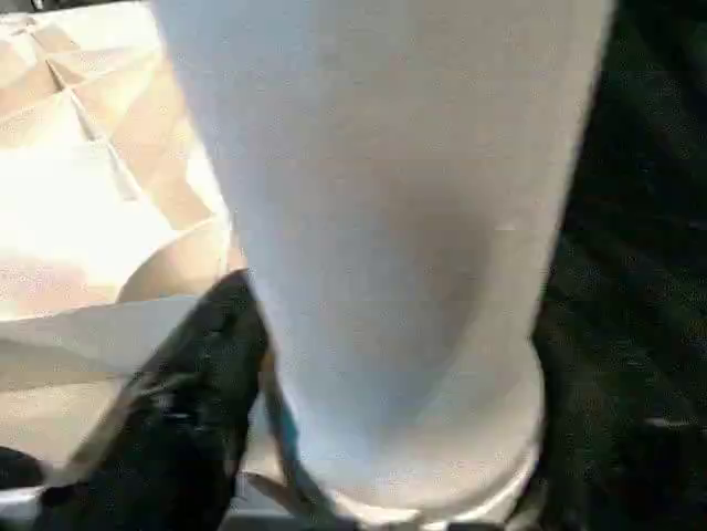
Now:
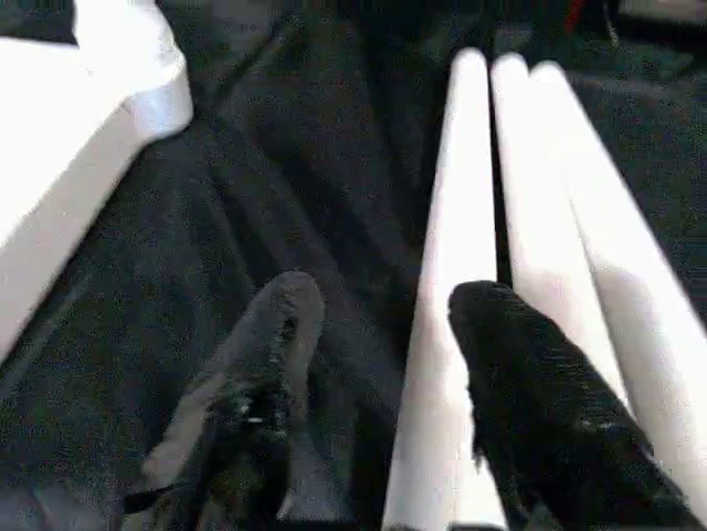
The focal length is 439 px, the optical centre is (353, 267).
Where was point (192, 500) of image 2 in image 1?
on the gripper
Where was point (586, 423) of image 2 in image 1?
on the gripper
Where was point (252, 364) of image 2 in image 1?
on the gripper
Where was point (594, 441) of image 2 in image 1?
on the gripper
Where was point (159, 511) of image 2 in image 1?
on the gripper
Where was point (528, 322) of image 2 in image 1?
on the gripper
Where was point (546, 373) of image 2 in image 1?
on the gripper
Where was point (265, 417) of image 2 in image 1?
on the gripper
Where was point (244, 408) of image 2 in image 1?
on the gripper
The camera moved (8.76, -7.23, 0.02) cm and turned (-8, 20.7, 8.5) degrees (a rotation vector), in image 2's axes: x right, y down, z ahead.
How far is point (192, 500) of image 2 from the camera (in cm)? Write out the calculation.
Same point in image 1: it moves with the camera, so can't triangulate
Estimated depth ~ 5.7 cm
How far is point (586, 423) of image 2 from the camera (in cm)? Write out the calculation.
Same point in image 1: it moves with the camera, so can't triangulate
Estimated depth ~ 6.7 cm
